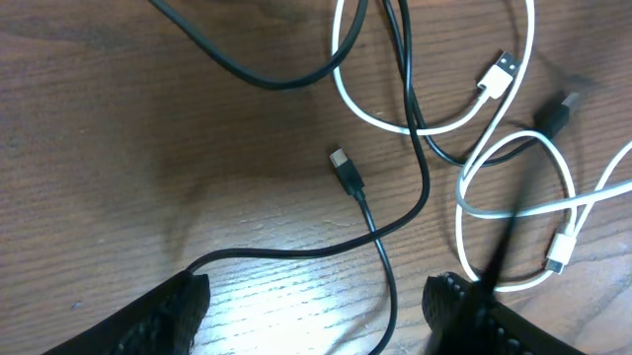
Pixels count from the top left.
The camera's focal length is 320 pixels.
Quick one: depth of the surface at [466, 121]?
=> It's roughly 0.181 m from the lens.
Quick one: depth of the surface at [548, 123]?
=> It's roughly 0.189 m from the lens.
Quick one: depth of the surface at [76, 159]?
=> It's roughly 0.138 m from the lens.
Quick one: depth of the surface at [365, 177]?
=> It's roughly 0.168 m from the lens.
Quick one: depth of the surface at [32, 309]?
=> It's roughly 0.136 m from the lens.
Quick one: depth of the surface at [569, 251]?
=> It's roughly 0.197 m from the lens.
